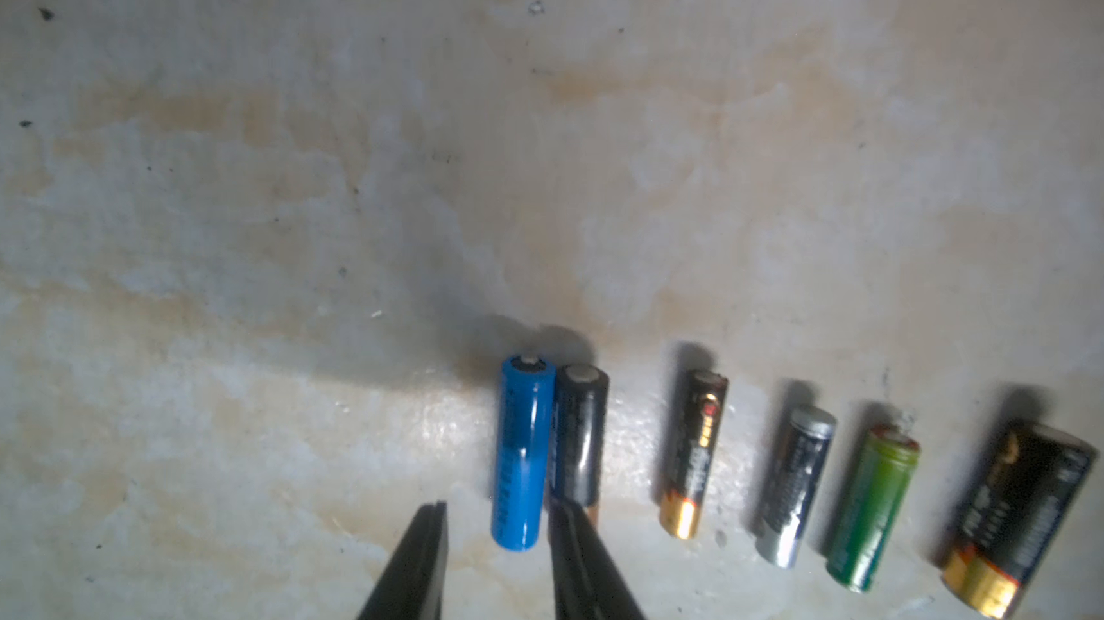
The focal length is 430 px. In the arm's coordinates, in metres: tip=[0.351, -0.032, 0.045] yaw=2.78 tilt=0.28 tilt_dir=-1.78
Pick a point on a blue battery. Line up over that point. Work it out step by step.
Blue battery: at (527, 392)
Going straight down, the gripper lands at: (513, 475)
Offset right in the picture ≈ 0.003 m
Offset up in the picture ≈ 0.023 m
Picture right, in the arm's axes = (cos(yaw), sin(yaw)) = (cos(2.78), sin(2.78)) = (-0.935, 0.354)
Picture up, in the arm's axes = (-sin(yaw), cos(yaw)) = (-0.354, -0.935)
Move = offset right × picture right + offset up × picture up = 0.003 × (-0.935, 0.354) + 0.023 × (-0.354, -0.935) = (-0.011, -0.020) m
New position = tip + move = (0.351, -0.032) + (-0.011, -0.020) = (0.340, -0.052) m
Length of the move = √((-0.011)² + (-0.020)²) = 0.023 m
Lined up to begin with (within 0.02 m)? 0.023 ≥ 0.02, so no
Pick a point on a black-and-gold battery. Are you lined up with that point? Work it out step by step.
Black-and-gold battery: at (583, 384)
Going straight down, the gripper lands at: (513, 475)
Offset right in the picture ≈ 0.017 m
Offset up in the picture ≈ 0.023 m
Picture right, in the arm's axes = (cos(yaw), sin(yaw)) = (cos(2.78), sin(2.78)) = (-0.935, 0.354)
Picture up, in the arm's axes = (-sin(yaw), cos(yaw)) = (-0.354, -0.935)
Move = offset right × picture right + offset up × picture up = 0.017 × (-0.935, 0.354) + 0.023 × (-0.354, -0.935) = (-0.024, -0.015) m
New position = tip + move = (0.351, -0.032) + (-0.024, -0.015) = (0.327, -0.047) m
Length of the move = √((-0.024)² + (-0.015)²) = 0.028 m
Lined up (within 0.02 m)? 0.028 ≥ 0.02, so no
